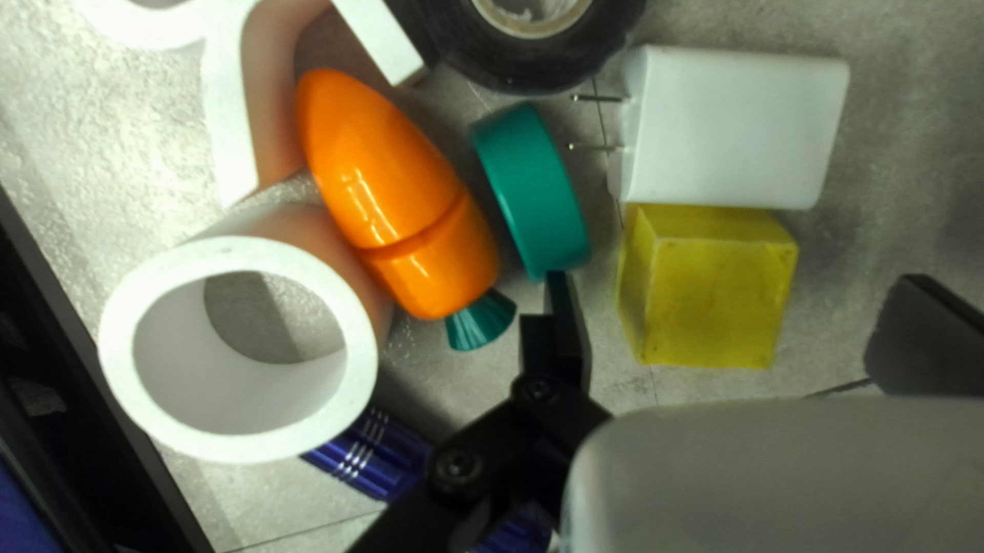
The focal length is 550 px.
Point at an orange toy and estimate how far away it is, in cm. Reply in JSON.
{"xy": [397, 198], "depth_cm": 13.2}
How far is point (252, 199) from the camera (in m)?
0.162
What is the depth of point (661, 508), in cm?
6.9
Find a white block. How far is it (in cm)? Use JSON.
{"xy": [733, 112], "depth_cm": 13.9}
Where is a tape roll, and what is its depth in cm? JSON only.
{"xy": [510, 137], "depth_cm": 14.3}
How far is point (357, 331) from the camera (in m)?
0.134
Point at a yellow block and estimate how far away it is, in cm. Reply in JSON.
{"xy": [709, 256], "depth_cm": 14.7}
